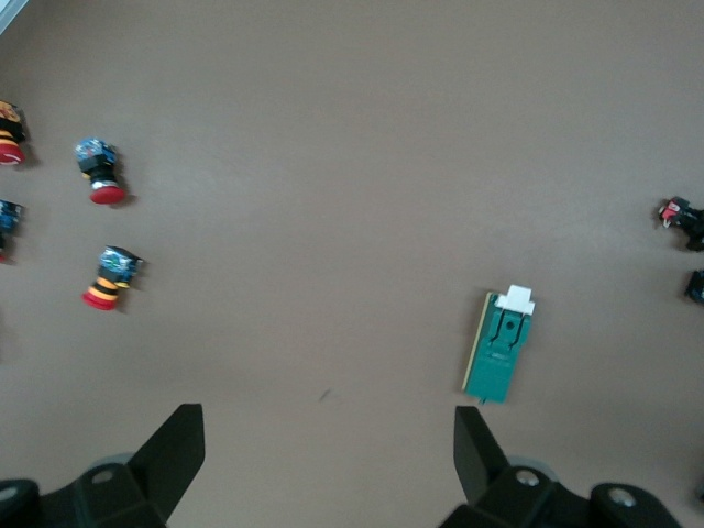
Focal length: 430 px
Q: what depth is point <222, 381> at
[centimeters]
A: 53.1 cm
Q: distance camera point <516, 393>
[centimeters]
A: 50.5 cm
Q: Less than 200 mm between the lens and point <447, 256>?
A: no
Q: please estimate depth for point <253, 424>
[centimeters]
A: 52.7 cm
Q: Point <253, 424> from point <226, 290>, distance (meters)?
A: 0.169 m
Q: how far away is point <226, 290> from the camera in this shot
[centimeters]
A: 53.1 cm
